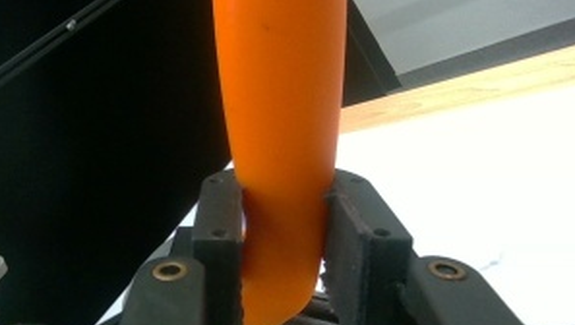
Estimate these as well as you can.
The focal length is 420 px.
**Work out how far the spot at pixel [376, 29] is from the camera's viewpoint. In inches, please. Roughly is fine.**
About 80 in

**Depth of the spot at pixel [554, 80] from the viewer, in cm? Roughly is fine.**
About 40 cm

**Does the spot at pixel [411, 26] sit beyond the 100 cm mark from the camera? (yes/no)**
Yes

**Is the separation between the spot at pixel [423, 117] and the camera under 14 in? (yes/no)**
No

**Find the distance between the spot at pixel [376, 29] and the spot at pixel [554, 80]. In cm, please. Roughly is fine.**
About 174 cm

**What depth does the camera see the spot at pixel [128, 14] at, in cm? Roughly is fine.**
About 94 cm

